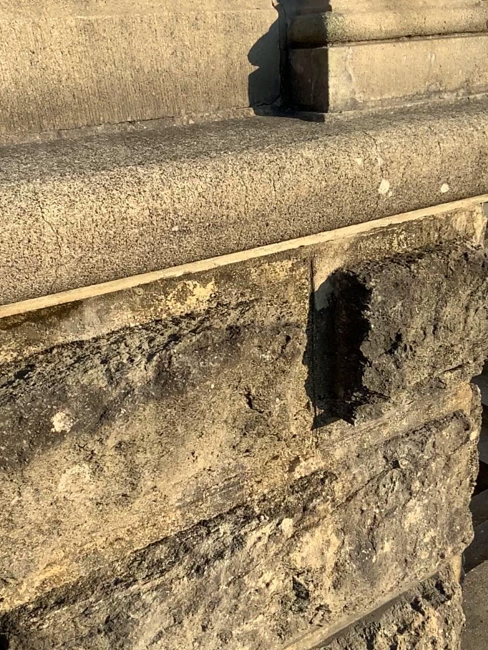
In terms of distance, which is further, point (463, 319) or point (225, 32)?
point (463, 319)

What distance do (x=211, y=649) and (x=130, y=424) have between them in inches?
21.8

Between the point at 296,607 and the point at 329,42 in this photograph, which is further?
the point at 296,607

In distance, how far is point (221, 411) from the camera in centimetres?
110

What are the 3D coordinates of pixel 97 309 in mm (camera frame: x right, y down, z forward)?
(-222, -23, 1057)

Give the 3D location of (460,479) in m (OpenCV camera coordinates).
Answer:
(0.51, 0.37, 1.64)

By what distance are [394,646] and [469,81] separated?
1.26m

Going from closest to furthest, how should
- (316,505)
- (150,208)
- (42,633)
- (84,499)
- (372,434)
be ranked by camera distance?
(150,208), (84,499), (42,633), (316,505), (372,434)

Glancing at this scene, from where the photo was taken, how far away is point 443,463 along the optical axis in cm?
159

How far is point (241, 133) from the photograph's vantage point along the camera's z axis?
1080 millimetres

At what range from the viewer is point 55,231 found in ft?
2.79

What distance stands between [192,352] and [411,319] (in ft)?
1.61

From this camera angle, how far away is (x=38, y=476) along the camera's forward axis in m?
0.92

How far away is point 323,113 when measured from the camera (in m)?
1.21

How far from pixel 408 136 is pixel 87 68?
512 millimetres

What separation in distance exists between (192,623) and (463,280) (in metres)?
0.82

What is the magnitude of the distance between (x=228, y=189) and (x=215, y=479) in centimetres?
56

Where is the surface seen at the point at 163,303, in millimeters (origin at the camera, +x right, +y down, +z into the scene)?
(-129, -34, 1109)

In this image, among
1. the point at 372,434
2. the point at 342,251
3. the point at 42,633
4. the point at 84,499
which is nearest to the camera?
the point at 84,499

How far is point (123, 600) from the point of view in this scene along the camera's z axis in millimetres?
1141

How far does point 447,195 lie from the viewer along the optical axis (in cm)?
123

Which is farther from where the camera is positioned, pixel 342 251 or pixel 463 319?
pixel 463 319

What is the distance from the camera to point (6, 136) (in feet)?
3.37
